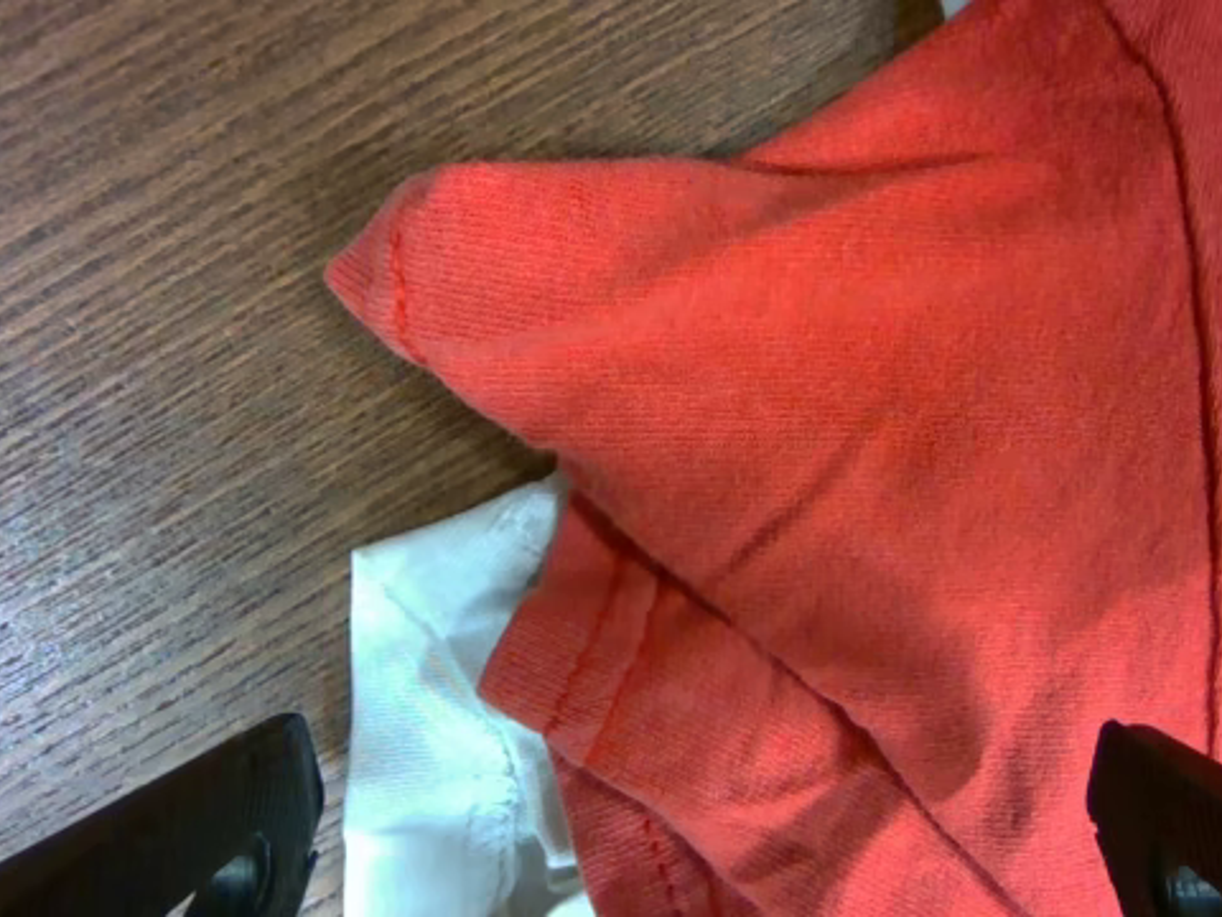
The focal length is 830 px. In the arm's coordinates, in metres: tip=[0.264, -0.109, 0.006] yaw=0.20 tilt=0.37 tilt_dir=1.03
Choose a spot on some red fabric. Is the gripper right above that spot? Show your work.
Red fabric: pixel (1022, 380)
Spot straight below the gripper: (702, 719)
Error right in the picture: about 0.042 m
Error up in the picture: about 0.042 m
Picture right, in the arm's axes = (cos(yaw), sin(yaw)) = (cos(0.20), sin(0.20)) = (0.980, 0.199)
Picture up, in the arm's axes = (-sin(yaw), cos(yaw)) = (-0.199, 0.980)
Move = error right * picture right + error up * picture up = 0.042 * (0.980, 0.199) + 0.042 * (-0.199, 0.980) = (0.033, 0.050) m
New position = tip + move = (0.264, -0.109) + (0.033, 0.050) = (0.297, -0.059) m
Length of the move = sqrt(0.033^2 + 0.050^2) = 0.060 m
Lined up (within 0.02 m)? 0.060 >= 0.02, so no
